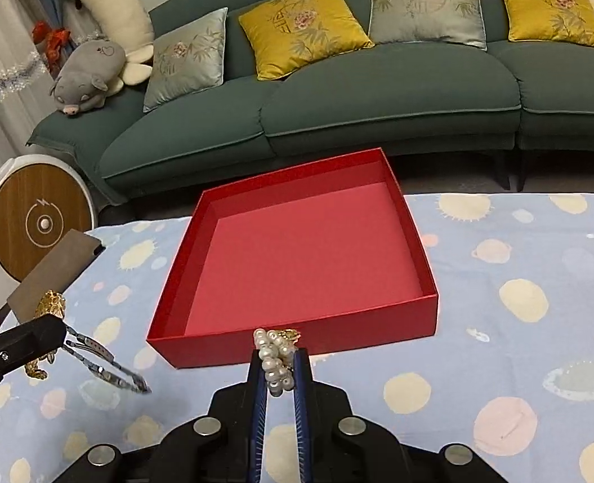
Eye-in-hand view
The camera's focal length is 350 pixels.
range to the surface at x=292, y=60: 107.5 cm
farthest of the surface at x=275, y=219 and the surface at x=451, y=267: the surface at x=275, y=219
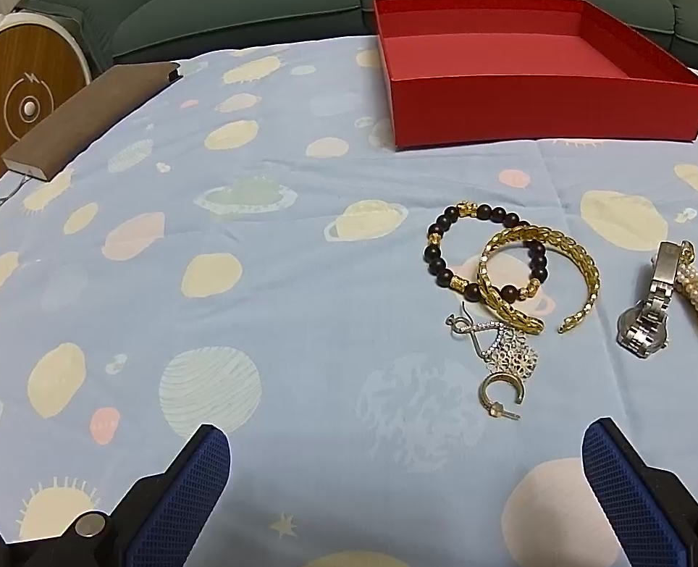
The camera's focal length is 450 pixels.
range to the surface at x=449, y=99: 25.2 cm
farthest of the surface at x=174, y=34 and the surface at x=687, y=434: the surface at x=174, y=34
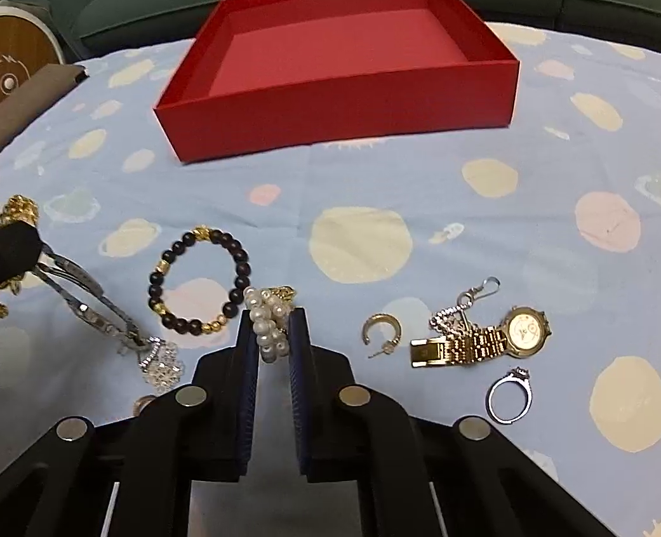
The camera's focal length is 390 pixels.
range to the surface at x=128, y=23: 84.5 cm
farthest of the surface at x=57, y=8 and the surface at x=83, y=390: the surface at x=57, y=8
